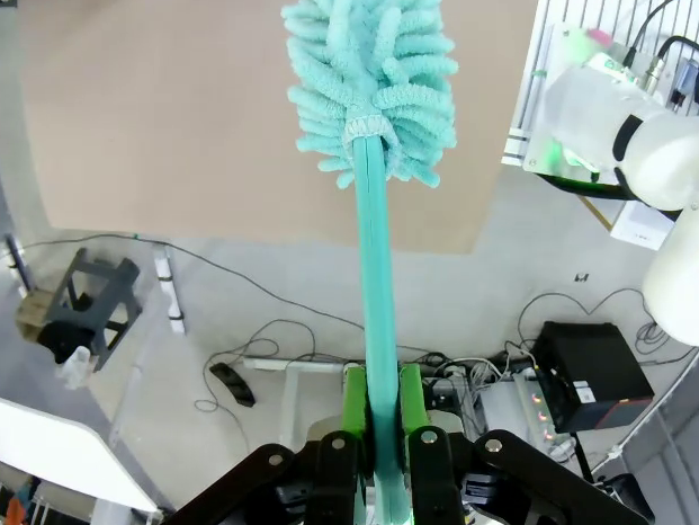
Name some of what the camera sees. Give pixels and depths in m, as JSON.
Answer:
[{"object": "duster", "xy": [375, 74], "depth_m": 0.126}]

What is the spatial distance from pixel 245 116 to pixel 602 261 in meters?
1.68

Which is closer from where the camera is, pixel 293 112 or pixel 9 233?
pixel 293 112

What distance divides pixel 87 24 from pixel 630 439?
4.01m

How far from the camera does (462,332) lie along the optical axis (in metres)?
1.79

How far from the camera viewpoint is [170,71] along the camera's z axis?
1.224 ft

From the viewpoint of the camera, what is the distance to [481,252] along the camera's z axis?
1532 millimetres

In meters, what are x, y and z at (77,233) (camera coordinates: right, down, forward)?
(-1.207, -0.133, 1.532)

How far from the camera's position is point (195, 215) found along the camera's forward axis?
47.8 cm

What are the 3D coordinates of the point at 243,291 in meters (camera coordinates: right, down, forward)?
(-0.443, 0.119, 1.674)

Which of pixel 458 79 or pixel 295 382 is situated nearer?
pixel 458 79

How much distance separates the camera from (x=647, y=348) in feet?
6.31

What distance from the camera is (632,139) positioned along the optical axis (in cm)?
34.8

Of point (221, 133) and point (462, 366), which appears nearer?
point (221, 133)

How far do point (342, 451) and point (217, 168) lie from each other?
40.5 centimetres

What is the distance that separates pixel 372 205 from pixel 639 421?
3630mm

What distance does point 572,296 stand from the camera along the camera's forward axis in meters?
1.67

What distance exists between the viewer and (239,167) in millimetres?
443
